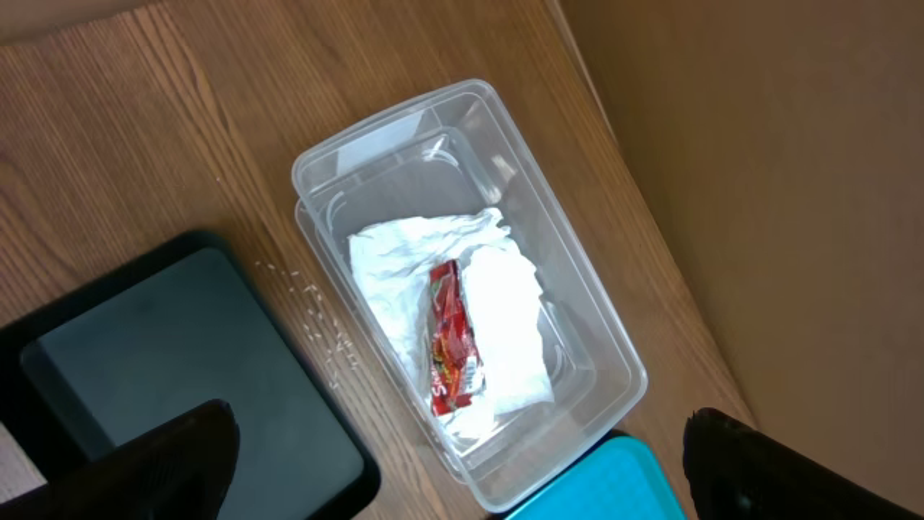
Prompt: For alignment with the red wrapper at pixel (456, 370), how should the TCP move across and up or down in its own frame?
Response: left by 0.2 inches, down by 7.6 inches

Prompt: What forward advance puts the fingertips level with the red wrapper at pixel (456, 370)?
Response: roughly 10.0 inches

